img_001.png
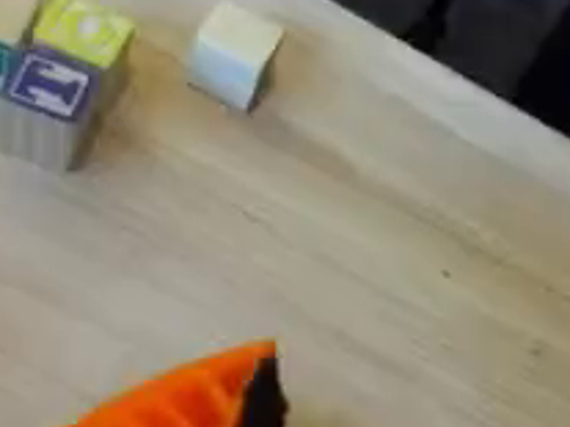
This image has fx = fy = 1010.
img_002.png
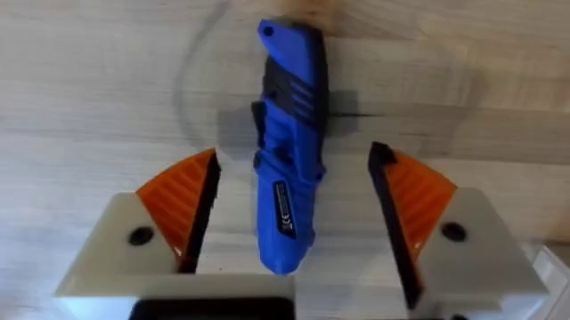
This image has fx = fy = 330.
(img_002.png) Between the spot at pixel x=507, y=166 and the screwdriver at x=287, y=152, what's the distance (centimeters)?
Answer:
Estimated: 20.8cm.
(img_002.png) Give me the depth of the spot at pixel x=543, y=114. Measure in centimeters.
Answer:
It's 27.9cm away.
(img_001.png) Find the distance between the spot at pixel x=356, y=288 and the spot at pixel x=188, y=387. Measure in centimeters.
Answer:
Around 27.4cm, point to point.
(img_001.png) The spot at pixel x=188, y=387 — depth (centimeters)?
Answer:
That's 16.5cm.
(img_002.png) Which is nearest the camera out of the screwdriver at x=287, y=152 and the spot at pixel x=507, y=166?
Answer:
The screwdriver at x=287, y=152 is closer to the camera.
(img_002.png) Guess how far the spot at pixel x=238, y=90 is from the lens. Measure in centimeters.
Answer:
Depth: 27.0cm.
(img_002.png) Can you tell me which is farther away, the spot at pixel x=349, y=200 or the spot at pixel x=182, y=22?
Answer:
It's the spot at pixel x=349, y=200.
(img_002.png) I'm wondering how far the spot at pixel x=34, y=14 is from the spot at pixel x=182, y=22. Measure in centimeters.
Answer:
roughly 11.3cm
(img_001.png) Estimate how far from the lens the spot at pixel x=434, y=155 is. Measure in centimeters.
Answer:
49.2cm, roughly.
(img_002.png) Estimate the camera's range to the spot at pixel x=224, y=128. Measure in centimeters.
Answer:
Roughly 28.1cm.
